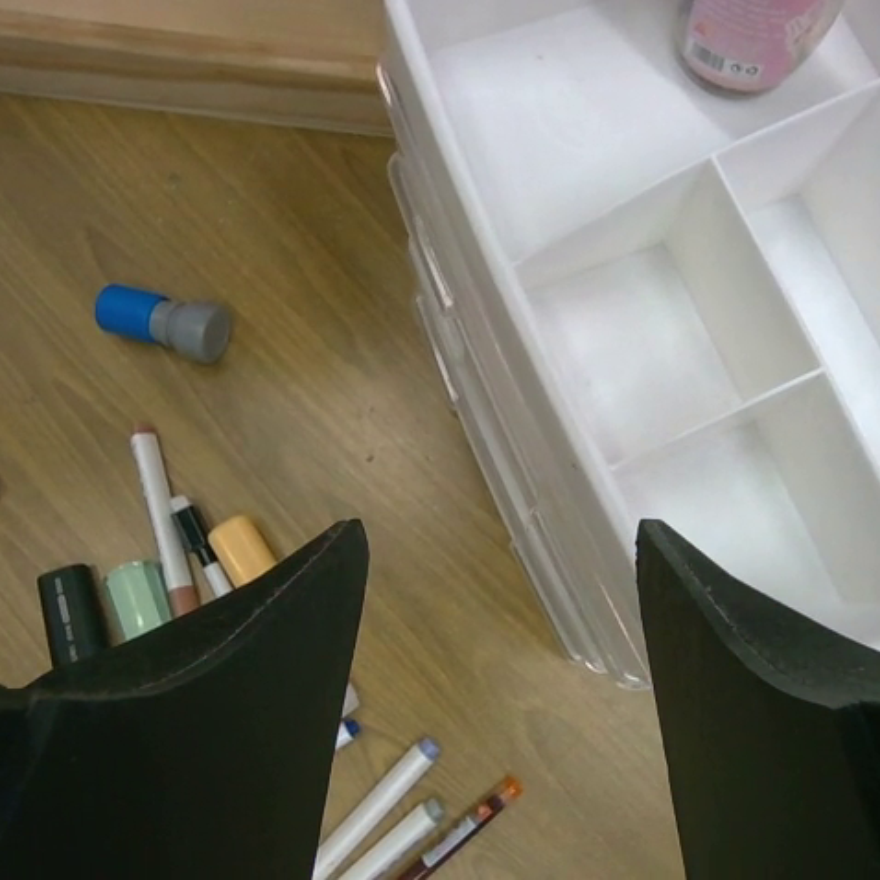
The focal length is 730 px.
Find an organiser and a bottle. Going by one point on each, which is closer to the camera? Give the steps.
Organiser: pixel (794, 323), depth ≈ 17.9 cm
Bottle: pixel (741, 43), depth ≈ 21.8 cm
Comparison: 17.9 < 21.8
Closer: organiser
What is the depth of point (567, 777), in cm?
38.0
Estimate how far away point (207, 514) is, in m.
0.394
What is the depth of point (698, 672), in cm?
9.6
